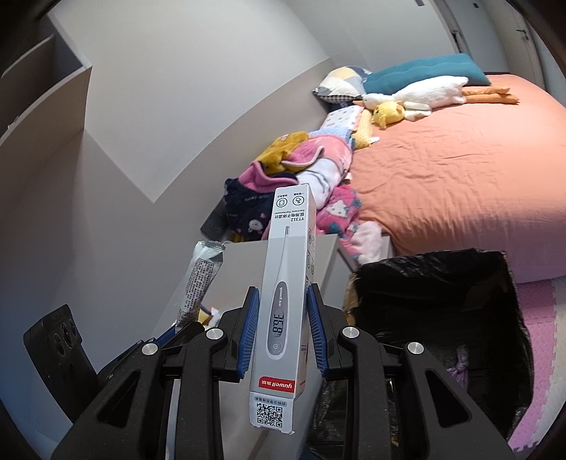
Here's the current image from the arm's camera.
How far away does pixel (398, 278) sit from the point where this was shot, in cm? Pixel (398, 278) appears at a camera distance of 37.7 cm.
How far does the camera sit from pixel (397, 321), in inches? Pixel (397, 321) sits 17.2 in from the camera.
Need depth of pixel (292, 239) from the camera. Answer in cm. Pixel (292, 239) is at a depth of 13.6 cm.
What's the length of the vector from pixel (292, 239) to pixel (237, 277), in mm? The real-world distance between pixel (292, 239) and pixel (237, 277) is approximately 356 mm.
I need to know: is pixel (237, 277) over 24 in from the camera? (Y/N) N.
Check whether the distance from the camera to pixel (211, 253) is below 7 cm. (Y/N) N.
